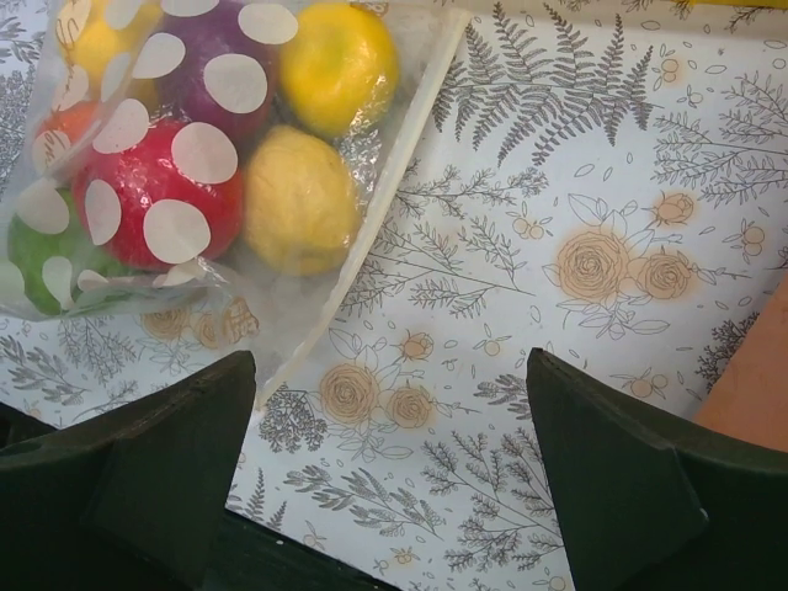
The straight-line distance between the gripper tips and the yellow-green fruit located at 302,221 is 0.131 m.
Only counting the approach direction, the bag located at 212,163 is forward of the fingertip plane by 0.117 m.
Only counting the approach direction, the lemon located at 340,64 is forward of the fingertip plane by 0.183 m.
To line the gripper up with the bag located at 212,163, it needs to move 0.086 m left.
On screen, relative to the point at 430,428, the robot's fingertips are higher.
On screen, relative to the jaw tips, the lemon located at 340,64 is higher.
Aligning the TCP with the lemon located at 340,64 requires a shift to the left.
